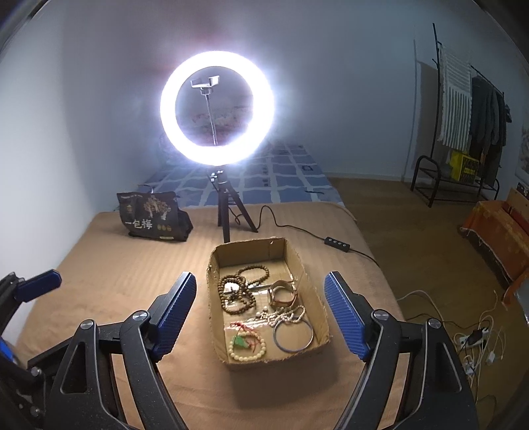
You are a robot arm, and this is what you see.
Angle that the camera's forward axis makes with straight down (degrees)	58
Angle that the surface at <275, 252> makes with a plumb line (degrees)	7
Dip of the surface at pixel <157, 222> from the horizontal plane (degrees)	74
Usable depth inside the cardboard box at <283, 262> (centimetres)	6
